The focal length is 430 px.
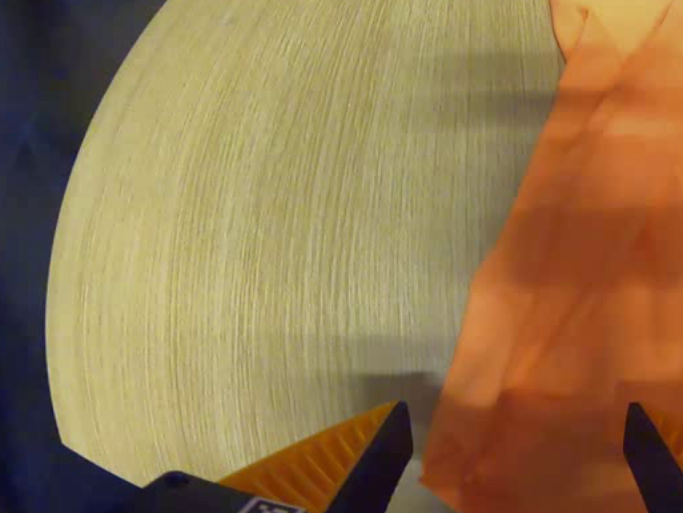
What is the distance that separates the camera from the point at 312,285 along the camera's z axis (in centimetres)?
21.6

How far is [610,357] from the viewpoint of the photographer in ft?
0.49

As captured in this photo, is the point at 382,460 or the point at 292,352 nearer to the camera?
the point at 382,460

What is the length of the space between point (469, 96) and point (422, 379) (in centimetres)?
16.9

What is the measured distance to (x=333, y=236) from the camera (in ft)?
0.72

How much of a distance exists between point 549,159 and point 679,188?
0.07 m

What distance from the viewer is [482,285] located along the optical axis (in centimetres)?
18.1

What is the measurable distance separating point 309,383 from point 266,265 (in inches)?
2.81

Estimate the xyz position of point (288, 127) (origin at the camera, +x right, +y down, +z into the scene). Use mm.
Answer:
(-38, -87, 252)

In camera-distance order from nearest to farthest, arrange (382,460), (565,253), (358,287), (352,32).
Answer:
(382,460) < (565,253) < (358,287) < (352,32)

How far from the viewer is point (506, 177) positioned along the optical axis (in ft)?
0.63

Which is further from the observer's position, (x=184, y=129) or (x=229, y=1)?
(x=229, y=1)

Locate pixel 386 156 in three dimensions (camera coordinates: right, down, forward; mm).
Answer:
(22, -59, 220)

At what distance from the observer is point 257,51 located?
29.5 cm

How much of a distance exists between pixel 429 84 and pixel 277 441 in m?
0.23

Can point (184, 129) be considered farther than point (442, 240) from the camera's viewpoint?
Yes

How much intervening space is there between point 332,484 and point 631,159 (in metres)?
0.20

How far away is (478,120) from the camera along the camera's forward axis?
0.675 feet

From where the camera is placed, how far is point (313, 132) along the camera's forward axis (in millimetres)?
243

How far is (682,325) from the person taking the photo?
0.453 ft

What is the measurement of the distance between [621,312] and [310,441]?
14.0cm

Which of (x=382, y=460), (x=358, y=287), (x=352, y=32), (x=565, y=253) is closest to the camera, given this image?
(x=382, y=460)

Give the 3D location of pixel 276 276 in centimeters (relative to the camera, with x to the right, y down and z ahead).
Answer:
(-3.5, 1.2, 22.6)
